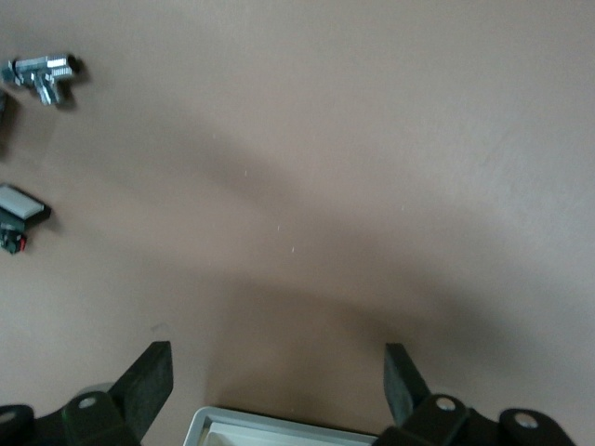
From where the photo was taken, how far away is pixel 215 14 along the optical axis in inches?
11.33

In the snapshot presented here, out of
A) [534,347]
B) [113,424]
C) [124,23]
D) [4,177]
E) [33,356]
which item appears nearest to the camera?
[113,424]

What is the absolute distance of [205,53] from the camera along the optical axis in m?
0.298

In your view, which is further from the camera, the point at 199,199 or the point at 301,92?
the point at 199,199

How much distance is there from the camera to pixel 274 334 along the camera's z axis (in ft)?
1.255

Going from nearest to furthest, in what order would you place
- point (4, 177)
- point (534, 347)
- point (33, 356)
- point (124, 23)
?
point (124, 23), point (4, 177), point (534, 347), point (33, 356)

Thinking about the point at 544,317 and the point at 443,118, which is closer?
the point at 443,118

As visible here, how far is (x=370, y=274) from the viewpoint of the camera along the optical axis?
35.3 centimetres

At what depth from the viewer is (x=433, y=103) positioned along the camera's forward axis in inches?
11.77

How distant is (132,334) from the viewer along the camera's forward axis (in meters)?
0.395

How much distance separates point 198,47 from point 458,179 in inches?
9.84

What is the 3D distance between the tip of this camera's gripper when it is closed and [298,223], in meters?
0.188

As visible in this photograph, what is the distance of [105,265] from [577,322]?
481 millimetres

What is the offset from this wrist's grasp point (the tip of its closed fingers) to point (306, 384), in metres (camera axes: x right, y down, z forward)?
(0.017, 0.114, 0.238)

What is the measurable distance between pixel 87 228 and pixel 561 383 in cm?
51.8

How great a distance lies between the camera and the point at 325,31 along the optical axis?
0.940 ft

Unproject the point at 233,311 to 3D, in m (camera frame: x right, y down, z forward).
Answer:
(-0.070, 0.089, 0.377)

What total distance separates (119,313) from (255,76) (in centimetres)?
28.4

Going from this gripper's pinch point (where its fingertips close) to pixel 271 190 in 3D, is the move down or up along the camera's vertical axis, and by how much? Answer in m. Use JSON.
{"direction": "up", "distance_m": 0.096}

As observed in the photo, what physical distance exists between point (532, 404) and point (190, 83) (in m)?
0.480

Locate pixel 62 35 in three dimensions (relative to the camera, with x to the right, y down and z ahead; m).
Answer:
(-0.199, -0.161, 0.300)

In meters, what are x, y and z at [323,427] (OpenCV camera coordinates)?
(0.026, 0.234, 0.417)

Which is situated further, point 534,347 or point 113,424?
point 534,347

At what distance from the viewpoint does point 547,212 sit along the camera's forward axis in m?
0.322

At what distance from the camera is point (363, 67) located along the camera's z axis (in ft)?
0.962

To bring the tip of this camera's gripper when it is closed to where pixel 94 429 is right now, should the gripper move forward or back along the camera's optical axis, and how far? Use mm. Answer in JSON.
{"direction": "back", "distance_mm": 70}

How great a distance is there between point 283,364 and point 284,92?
280 millimetres
